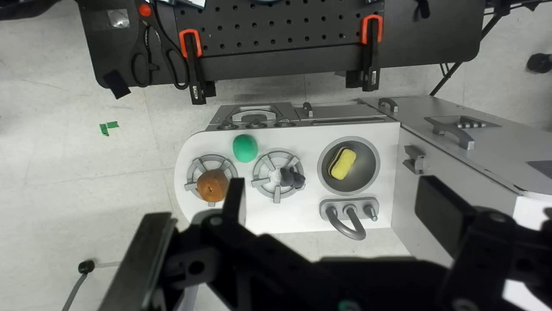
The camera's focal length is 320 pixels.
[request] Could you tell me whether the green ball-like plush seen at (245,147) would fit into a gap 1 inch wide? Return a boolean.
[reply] False
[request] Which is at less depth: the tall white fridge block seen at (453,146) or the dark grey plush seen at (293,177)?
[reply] The tall white fridge block, it seems.
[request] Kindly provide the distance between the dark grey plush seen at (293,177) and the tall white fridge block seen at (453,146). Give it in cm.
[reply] 37.1 centimetres
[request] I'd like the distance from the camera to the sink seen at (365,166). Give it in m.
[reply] Its depth is about 0.840 metres.
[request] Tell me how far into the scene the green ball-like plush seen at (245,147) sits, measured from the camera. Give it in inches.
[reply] 30.2 inches, roughly.
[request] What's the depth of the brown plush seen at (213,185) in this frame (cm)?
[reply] Estimated at 77.9 centimetres.
